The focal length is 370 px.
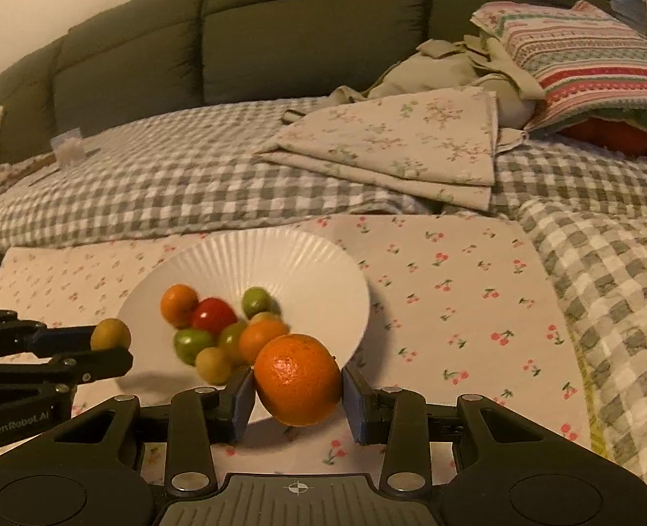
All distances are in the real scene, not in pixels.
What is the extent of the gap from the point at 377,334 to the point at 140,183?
40.0 cm

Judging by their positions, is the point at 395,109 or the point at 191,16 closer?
the point at 395,109

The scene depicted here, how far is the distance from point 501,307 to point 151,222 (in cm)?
42.0

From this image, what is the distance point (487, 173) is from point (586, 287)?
0.18m

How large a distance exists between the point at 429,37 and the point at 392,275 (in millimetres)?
694

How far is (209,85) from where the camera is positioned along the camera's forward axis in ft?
2.85

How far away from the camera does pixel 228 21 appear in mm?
798

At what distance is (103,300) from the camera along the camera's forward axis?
36.5 cm

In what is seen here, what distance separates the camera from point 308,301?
1.006ft

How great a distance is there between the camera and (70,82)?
2.927 ft

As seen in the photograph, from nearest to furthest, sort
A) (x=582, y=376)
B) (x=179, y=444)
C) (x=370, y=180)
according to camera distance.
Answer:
1. (x=179, y=444)
2. (x=582, y=376)
3. (x=370, y=180)

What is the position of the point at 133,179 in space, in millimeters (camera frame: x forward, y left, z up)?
(485, 280, 127)

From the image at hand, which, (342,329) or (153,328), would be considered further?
(153,328)

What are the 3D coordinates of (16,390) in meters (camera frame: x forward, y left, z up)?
(0.111, 0.132, -0.053)

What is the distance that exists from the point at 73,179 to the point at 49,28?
43.16 inches

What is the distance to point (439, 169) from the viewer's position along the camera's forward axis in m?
0.41

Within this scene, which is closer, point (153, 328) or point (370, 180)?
point (153, 328)

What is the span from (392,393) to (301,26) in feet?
2.94

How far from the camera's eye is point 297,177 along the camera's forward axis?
1.450ft

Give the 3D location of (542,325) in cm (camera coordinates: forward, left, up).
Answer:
(24.3, -16.8, -4.5)

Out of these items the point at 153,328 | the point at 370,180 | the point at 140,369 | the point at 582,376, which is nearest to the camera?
the point at 582,376

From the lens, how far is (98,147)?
2.415ft

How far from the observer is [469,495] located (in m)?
0.05
